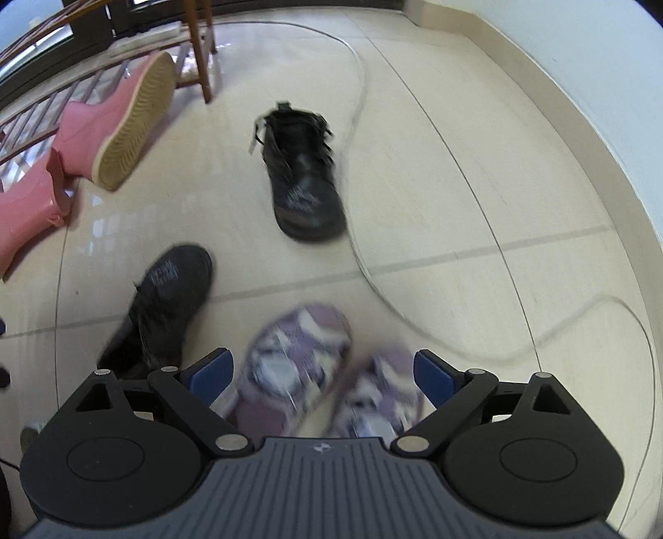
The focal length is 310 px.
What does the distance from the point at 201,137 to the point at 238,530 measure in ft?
1.590

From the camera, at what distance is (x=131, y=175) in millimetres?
376

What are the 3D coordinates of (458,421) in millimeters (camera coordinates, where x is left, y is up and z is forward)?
(-31, -33, 60)

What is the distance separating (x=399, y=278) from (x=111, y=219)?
387 mm

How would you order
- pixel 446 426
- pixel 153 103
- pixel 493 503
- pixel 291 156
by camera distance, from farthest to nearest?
pixel 153 103 → pixel 291 156 → pixel 446 426 → pixel 493 503

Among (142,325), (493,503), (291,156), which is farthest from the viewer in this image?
(291,156)

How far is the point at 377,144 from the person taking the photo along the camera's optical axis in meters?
0.421

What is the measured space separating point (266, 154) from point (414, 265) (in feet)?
0.696

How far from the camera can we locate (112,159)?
32.9cm

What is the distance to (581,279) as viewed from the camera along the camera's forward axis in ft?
1.195

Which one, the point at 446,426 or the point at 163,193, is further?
the point at 163,193

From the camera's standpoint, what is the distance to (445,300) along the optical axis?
0.335 m

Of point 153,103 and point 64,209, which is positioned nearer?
point 64,209

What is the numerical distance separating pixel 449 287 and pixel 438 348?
0.075 metres

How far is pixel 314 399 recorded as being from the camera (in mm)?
240

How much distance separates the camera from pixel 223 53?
52.0 cm

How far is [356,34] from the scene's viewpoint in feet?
1.917

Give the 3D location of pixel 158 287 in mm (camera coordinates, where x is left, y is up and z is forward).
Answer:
(159, -9, 267)

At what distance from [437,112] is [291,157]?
334mm

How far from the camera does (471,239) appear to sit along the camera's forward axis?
1.216 ft

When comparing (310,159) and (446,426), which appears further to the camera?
(310,159)

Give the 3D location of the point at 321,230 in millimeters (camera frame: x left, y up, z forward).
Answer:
(2, 51, 324)

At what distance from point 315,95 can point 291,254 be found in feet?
1.011
